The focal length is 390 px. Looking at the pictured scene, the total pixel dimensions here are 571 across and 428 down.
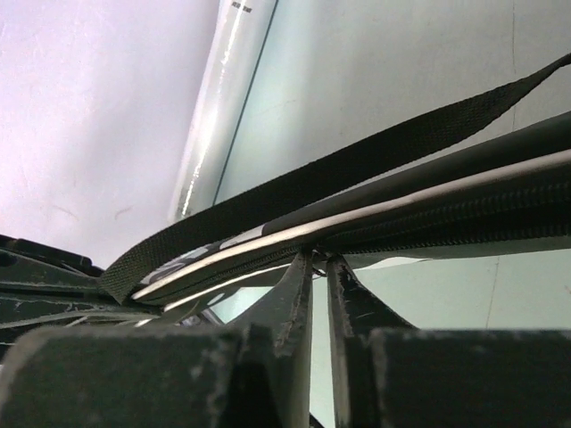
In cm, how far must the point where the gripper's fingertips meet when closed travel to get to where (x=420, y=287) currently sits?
14.0

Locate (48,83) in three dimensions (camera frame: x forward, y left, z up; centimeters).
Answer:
(72.1, 41.9, 23.3)

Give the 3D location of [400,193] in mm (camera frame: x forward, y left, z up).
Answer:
(119, -37, 7)

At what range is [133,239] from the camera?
0.82m

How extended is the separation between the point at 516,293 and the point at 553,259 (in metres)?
0.03

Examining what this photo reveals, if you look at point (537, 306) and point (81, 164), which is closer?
point (537, 306)

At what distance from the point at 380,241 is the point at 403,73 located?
21.8cm

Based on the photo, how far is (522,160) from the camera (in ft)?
0.31

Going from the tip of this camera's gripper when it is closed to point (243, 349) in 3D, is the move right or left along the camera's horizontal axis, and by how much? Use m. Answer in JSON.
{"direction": "left", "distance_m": 0.017}

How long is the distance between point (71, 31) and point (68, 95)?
115 millimetres

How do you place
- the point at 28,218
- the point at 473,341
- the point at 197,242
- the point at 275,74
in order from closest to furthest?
the point at 473,341, the point at 197,242, the point at 275,74, the point at 28,218

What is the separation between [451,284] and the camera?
23.6cm

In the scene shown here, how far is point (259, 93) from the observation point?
55.0cm

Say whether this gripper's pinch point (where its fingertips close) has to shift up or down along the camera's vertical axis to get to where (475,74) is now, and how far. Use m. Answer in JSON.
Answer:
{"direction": "up", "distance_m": 0.109}

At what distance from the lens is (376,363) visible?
1.22 inches

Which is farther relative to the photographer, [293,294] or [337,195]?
[337,195]

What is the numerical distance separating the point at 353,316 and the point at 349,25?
35.8 centimetres

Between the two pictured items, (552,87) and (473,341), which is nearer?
(473,341)

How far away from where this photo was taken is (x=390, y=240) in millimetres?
124

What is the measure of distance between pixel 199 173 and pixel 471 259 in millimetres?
476

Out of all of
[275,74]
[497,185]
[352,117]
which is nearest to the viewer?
[497,185]

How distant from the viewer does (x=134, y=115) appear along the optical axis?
2.591ft

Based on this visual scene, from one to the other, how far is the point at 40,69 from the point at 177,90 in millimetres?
234

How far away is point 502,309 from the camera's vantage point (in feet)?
0.67

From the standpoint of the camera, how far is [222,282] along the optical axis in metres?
0.18

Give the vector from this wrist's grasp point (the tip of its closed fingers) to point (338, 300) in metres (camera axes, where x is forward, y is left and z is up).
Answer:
(-0.055, 0.000, -0.003)

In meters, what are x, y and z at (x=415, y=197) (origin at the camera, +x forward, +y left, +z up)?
(0.114, -0.040, 0.005)
